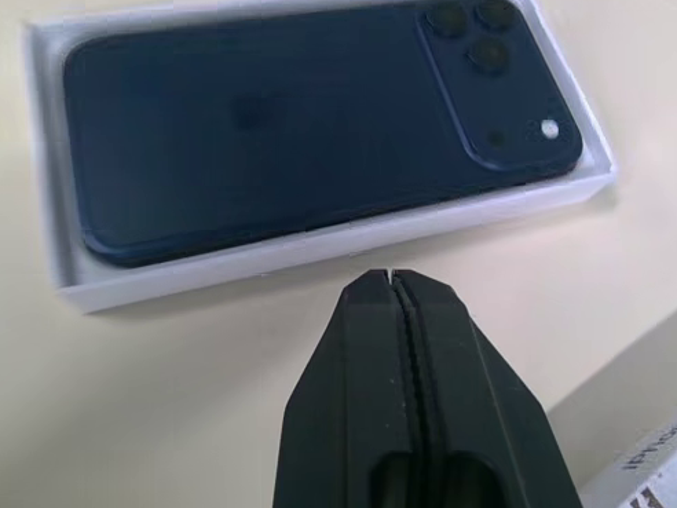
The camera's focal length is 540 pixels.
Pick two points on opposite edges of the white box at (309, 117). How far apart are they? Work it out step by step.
Physical span: about 17.8 cm
Edges: (38, 172), (565, 66)
Span in the image = sqrt((565 - 38)^2 + (172 - 66)^2) = 538 px
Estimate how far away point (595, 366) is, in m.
0.17
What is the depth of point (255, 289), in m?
0.15
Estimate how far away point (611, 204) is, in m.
0.19
